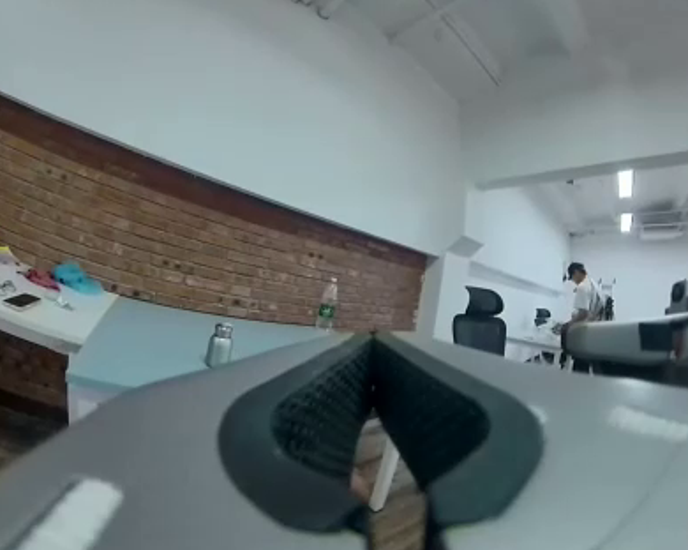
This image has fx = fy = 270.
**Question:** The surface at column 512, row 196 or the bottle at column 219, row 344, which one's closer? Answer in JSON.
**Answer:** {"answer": "bottle at column 219, row 344"}

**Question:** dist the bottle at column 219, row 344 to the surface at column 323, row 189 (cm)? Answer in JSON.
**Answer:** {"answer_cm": 99.3}

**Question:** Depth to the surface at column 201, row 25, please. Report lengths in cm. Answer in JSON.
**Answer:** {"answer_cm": 90.2}

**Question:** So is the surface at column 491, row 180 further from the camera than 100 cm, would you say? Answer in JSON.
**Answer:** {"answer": true}

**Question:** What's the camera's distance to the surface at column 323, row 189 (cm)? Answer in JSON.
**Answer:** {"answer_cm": 145.7}

